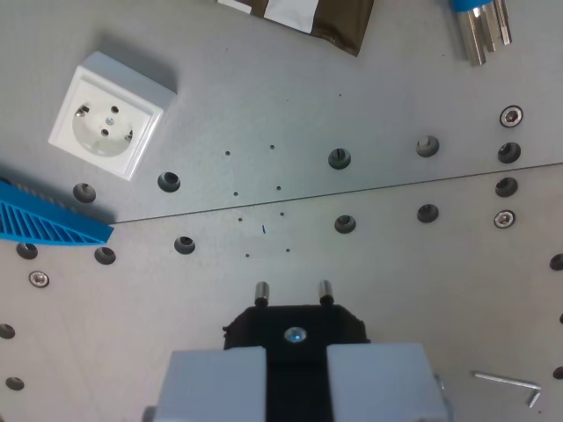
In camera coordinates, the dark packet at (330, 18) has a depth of 362 mm.
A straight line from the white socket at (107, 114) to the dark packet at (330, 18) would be 164 mm long.
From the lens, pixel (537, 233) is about 465 mm away.
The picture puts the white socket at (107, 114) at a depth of 377 mm.
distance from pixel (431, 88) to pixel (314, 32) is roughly 100 mm
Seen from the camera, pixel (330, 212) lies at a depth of 451 mm.
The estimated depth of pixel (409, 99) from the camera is 410 mm.
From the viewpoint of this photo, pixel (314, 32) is 371 mm away.
